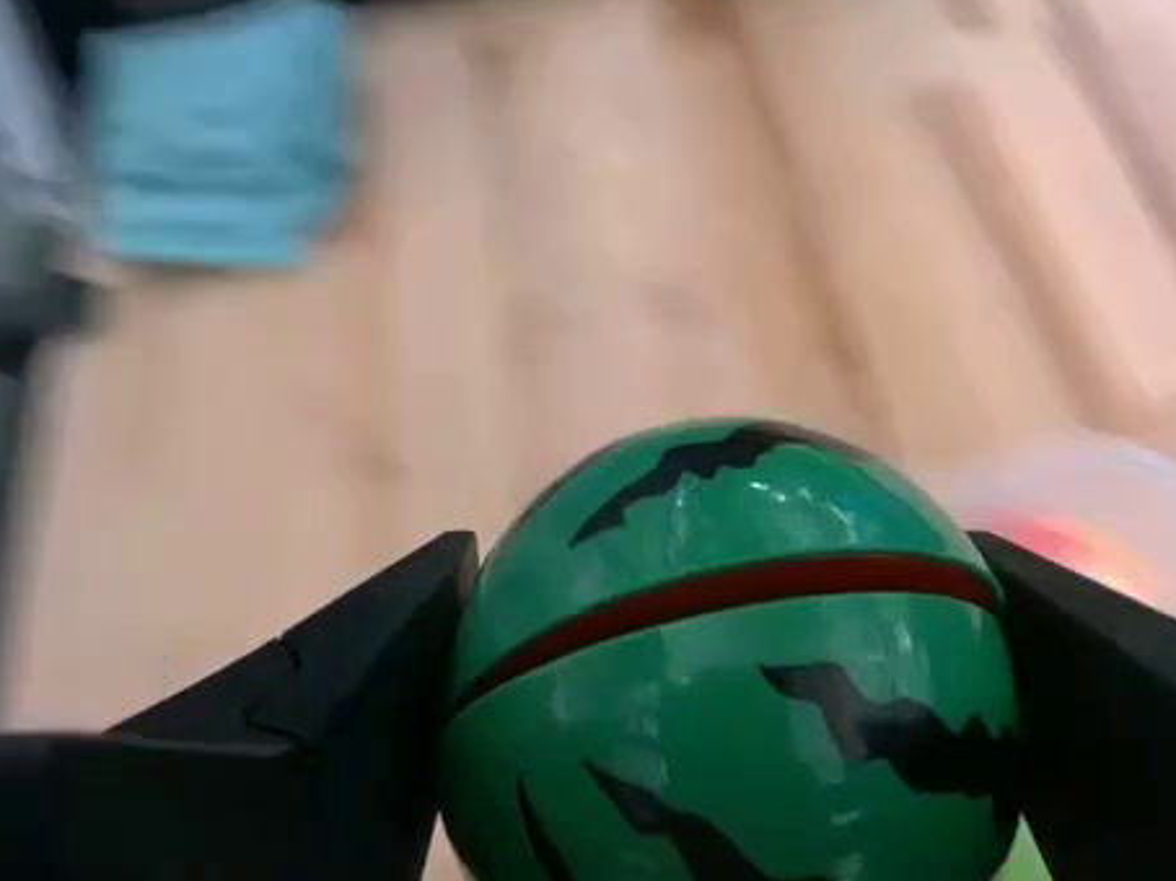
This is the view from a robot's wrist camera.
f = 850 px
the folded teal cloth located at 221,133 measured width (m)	0.135
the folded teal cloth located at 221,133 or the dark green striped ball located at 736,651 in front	dark green striped ball
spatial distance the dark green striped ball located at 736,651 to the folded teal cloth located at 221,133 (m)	0.398
